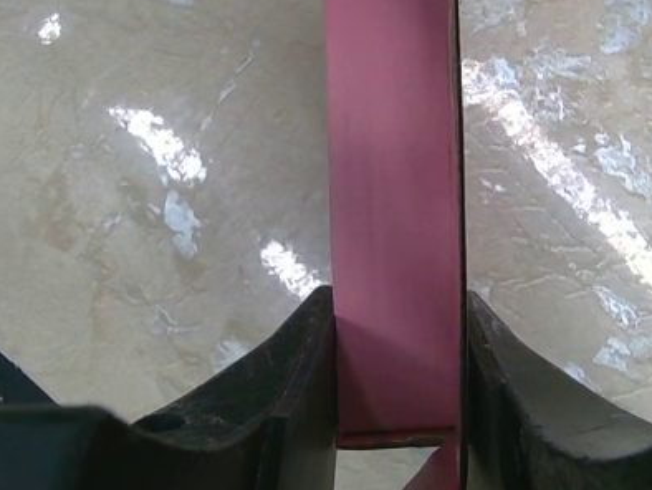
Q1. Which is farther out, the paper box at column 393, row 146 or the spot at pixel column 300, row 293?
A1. the spot at pixel column 300, row 293

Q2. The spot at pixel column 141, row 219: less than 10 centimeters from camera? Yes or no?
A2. no

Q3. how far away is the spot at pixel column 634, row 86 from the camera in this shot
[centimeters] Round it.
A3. roughly 19 centimeters

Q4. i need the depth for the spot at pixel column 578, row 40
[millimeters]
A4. roughly 188 millimeters

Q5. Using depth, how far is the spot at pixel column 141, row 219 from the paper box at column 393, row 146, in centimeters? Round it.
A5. roughly 12 centimeters

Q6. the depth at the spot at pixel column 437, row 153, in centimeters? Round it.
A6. roughly 12 centimeters

